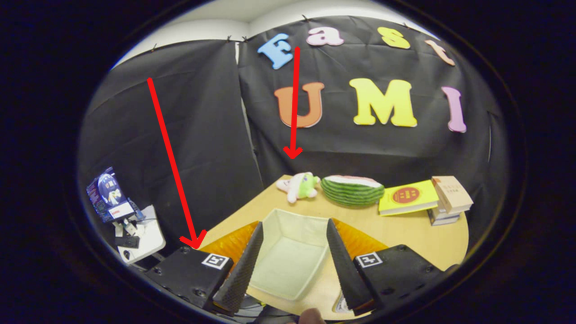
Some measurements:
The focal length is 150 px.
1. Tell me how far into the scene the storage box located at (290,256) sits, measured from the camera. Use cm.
37.0
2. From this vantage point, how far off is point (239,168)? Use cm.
100.0
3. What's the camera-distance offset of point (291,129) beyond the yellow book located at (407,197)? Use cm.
43.5
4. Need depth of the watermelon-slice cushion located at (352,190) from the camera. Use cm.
53.9
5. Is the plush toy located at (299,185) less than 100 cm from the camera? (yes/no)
Yes
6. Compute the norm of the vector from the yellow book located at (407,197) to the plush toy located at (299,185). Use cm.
51.2
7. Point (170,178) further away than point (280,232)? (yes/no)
Yes
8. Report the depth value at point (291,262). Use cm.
34.7
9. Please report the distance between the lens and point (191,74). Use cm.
56.4
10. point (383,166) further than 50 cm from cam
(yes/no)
Yes
